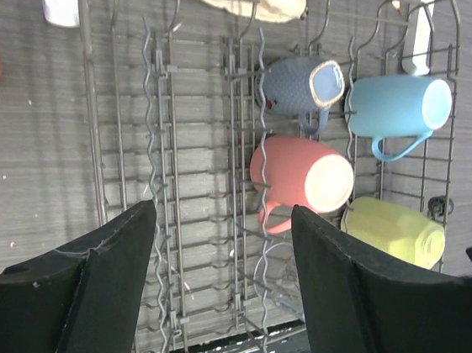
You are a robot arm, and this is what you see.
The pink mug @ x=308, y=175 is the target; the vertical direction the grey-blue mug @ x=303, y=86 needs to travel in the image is down.
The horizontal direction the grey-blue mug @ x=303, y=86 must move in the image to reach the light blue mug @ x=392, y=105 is right.
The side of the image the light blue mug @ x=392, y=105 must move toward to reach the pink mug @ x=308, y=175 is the left.
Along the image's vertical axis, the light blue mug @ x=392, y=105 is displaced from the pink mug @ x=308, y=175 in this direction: up.
